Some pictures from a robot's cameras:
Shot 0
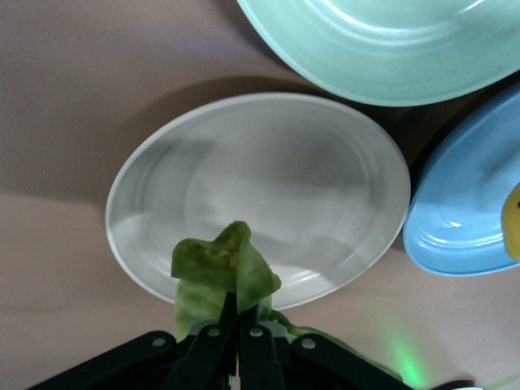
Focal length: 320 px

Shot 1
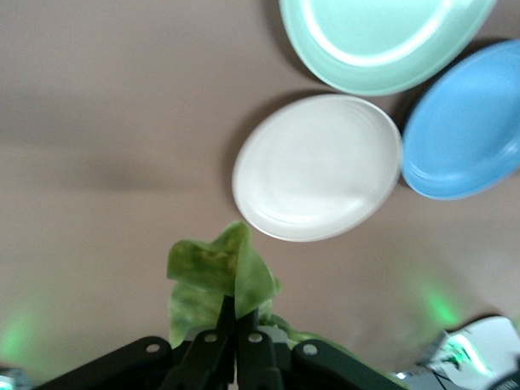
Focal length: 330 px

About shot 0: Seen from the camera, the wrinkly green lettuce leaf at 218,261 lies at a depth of 14 cm.
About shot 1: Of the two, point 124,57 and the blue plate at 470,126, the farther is the blue plate at 470,126.
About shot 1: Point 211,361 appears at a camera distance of 10 cm.
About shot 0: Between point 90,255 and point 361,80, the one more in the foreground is point 361,80.
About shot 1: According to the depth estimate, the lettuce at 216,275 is 14 cm from the camera.
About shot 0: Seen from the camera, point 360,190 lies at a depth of 22 cm.
